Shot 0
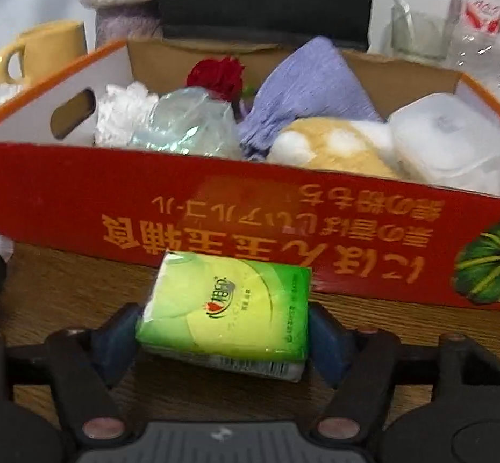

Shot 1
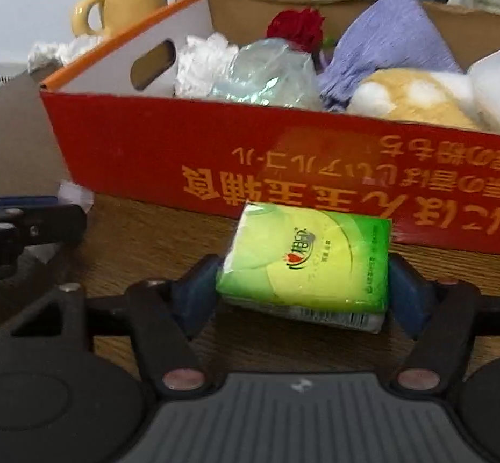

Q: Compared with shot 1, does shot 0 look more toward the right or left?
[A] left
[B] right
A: B
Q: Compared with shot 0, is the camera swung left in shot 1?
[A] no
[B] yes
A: B
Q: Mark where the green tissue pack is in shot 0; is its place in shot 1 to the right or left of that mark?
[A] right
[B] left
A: A
